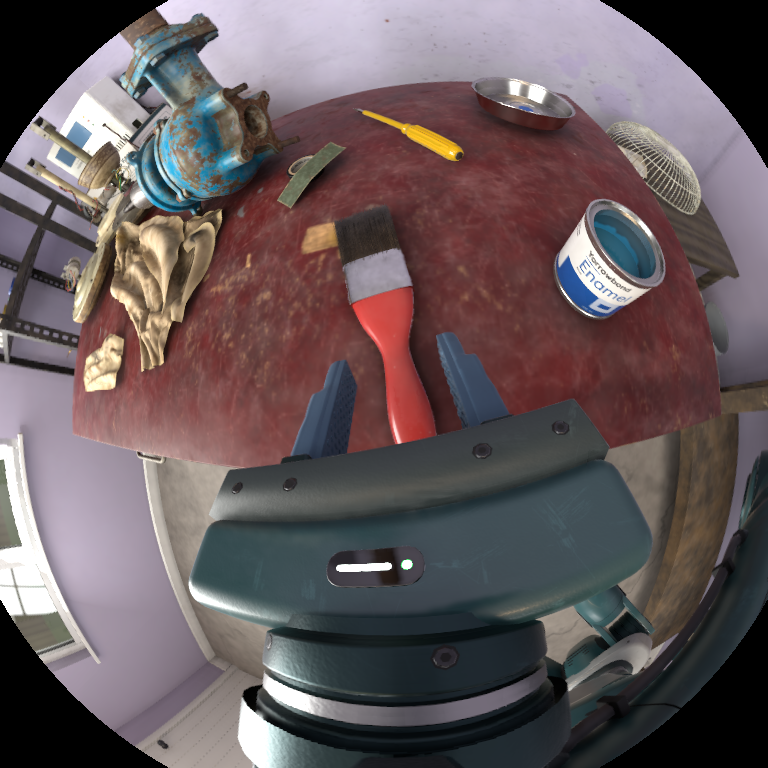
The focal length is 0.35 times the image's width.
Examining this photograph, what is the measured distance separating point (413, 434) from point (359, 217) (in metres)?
0.190

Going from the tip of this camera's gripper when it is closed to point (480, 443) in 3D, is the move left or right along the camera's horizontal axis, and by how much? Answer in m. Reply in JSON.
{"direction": "right", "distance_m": 0.017}

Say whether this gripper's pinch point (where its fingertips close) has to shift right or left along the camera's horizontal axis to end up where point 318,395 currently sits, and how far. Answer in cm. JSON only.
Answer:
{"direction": "left", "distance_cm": 3.8}

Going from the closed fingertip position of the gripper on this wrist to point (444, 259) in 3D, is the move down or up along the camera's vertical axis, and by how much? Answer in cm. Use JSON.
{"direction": "up", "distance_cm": 9.1}

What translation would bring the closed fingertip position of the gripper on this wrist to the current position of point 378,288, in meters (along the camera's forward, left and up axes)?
(0.040, 0.010, 0.059)

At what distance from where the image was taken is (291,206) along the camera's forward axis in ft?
0.793

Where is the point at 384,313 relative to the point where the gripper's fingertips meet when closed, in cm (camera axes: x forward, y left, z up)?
(3.8, 0.6, 3.9)

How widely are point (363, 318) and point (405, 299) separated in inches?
1.36

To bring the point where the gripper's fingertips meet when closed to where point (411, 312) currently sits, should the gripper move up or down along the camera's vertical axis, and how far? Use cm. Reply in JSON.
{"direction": "up", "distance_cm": 4.0}

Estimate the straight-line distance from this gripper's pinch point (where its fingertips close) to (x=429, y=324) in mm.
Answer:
63

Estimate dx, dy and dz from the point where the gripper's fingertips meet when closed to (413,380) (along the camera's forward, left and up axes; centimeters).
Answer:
(3.0, -1.4, -1.1)

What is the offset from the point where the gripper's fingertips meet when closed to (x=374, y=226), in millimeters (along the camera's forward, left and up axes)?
(48, 14, 122)

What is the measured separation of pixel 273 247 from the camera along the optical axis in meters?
0.239

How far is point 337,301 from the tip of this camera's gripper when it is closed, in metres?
0.097

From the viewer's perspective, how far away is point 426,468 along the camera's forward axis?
0.058 meters

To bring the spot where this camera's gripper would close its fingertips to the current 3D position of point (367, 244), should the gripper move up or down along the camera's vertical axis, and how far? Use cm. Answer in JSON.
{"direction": "up", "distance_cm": 10.3}

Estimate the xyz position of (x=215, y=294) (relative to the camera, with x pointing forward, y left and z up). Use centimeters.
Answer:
(24.9, 19.2, 10.2)

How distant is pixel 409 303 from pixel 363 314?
0.035 metres

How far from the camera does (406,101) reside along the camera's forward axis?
24.3cm

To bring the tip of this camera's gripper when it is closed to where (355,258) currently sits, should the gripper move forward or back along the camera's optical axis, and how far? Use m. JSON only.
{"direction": "forward", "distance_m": 0.049}
